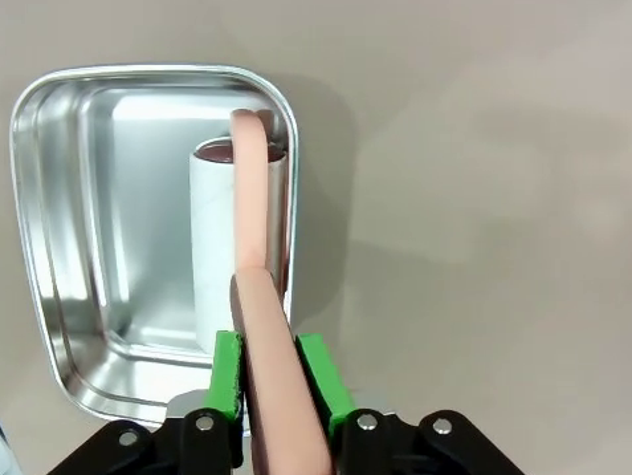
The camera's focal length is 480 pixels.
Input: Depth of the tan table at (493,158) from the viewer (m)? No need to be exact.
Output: 0.24 m
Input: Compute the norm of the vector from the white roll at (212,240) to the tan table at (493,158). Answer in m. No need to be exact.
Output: 0.15 m
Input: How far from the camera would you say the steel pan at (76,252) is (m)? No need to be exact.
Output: 0.25 m
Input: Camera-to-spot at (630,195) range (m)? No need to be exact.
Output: 0.25 m
